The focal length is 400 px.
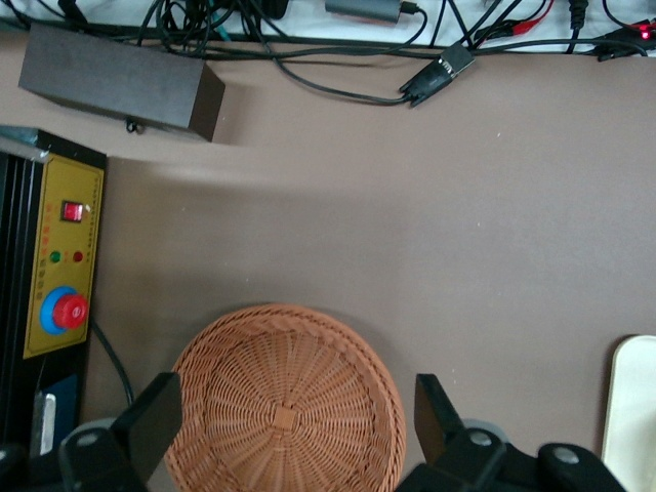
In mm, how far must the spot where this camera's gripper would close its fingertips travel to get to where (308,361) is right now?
339

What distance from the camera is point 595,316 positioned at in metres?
0.472

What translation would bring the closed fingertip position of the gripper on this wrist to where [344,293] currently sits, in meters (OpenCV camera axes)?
(0.030, 0.001, 0.343)

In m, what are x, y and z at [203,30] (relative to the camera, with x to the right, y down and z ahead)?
(-0.169, -0.294, 0.524)

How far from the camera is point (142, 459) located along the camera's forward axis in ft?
0.385

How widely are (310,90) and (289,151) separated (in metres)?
0.083

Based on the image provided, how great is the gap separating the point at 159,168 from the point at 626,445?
26.56 inches

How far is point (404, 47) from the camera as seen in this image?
0.502m

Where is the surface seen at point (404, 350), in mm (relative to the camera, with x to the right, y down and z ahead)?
(92, 123, 497)

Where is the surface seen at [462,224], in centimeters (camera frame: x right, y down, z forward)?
(16.3, -3.3, 49.1)

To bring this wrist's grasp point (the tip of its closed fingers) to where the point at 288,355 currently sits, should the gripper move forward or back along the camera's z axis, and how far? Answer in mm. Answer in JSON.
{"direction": "forward", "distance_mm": 332}

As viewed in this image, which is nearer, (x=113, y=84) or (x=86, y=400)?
(x=113, y=84)

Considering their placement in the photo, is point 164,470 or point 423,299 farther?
point 164,470

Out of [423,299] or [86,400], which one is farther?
[86,400]

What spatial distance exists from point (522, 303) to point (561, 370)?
0.300 feet

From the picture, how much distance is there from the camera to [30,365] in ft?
1.455

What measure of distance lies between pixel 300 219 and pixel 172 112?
0.197 m

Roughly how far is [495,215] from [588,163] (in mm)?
125

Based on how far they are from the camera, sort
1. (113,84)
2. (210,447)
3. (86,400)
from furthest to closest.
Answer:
(86,400) > (210,447) > (113,84)

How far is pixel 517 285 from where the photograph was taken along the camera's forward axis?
483mm

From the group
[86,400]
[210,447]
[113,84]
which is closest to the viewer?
[113,84]

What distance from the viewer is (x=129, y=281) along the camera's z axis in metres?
0.540

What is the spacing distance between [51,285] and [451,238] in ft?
1.572

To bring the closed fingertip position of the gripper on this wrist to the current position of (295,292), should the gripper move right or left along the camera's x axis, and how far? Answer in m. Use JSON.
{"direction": "left", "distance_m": 0.033}

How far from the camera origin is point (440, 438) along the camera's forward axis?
0.114 m

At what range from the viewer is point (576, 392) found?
0.474 meters

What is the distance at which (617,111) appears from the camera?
0.472 meters
